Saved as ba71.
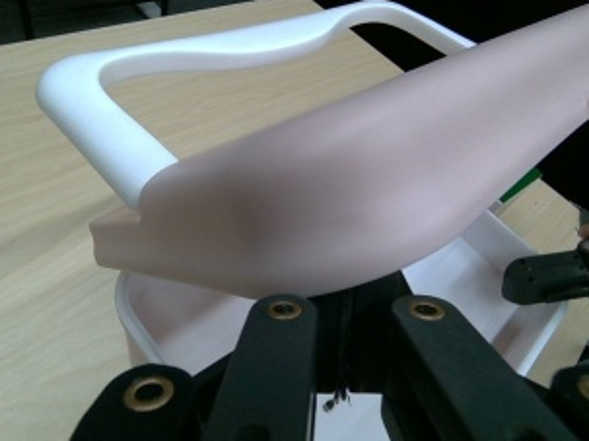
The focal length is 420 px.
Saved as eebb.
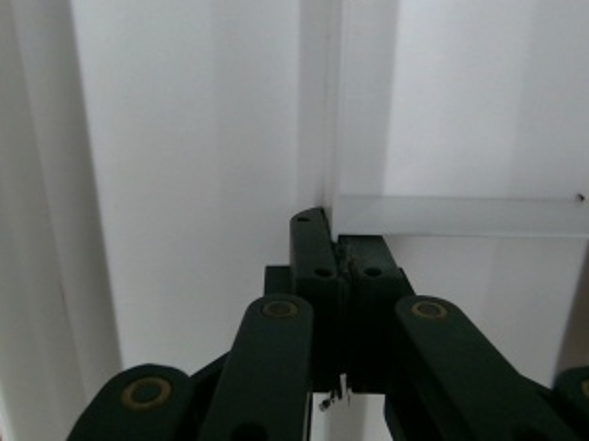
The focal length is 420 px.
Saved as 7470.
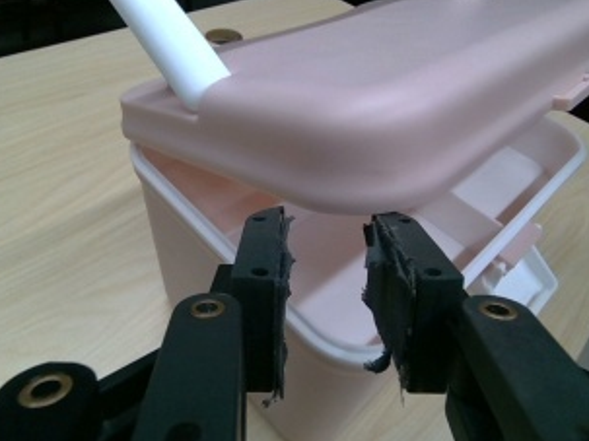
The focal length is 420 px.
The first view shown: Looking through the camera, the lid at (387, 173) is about 7 cm away.
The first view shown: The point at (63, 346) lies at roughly 28 cm from the camera.
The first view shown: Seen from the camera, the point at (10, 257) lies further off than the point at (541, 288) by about 8 cm.
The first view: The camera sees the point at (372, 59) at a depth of 62 cm.
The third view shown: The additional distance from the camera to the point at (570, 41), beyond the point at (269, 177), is 4 cm.
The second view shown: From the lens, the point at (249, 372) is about 6 cm away.
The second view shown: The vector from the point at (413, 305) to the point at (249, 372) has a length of 3 cm.
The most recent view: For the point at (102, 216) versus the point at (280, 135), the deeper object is the point at (102, 216).
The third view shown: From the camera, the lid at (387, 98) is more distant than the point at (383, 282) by 3 cm.
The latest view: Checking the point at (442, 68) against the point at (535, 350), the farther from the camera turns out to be the point at (442, 68).
